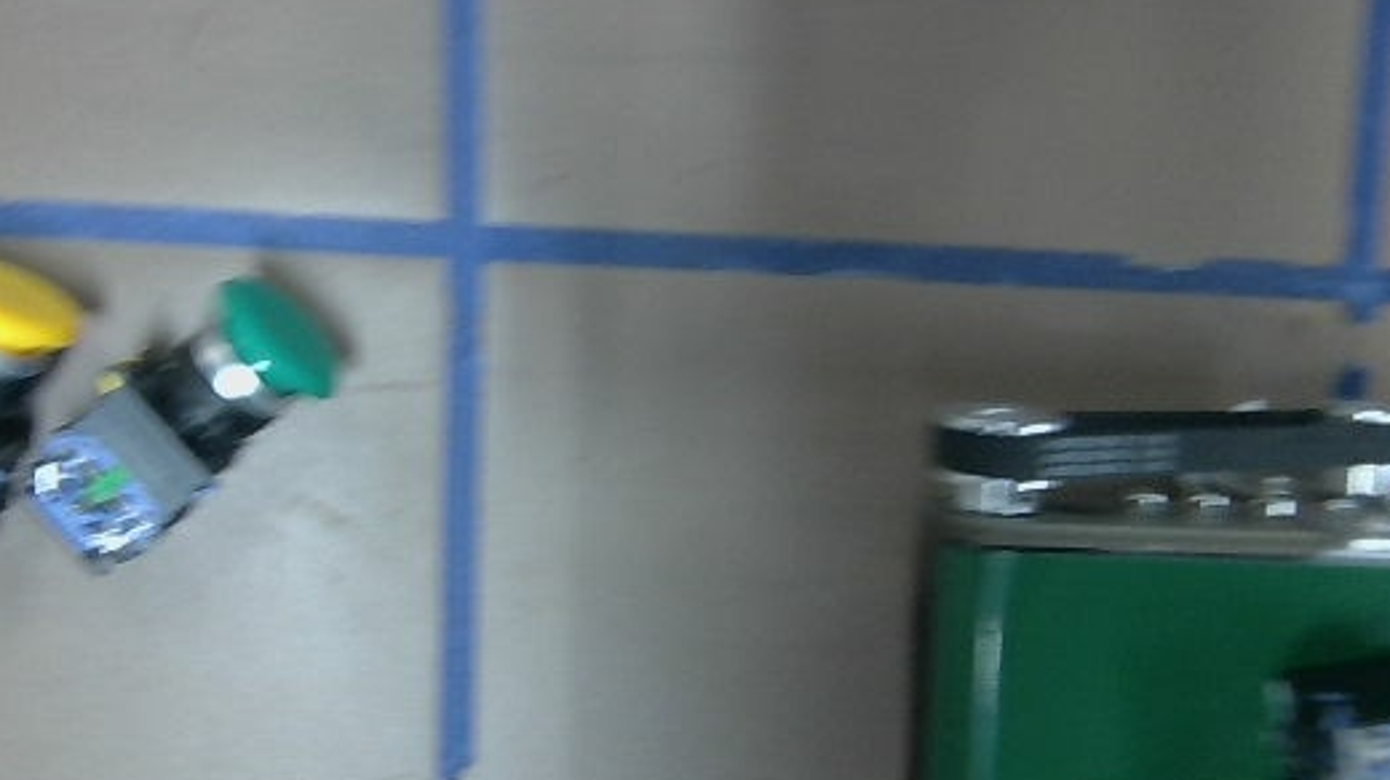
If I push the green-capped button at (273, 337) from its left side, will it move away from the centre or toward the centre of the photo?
toward the centre
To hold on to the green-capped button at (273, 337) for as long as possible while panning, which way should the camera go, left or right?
left
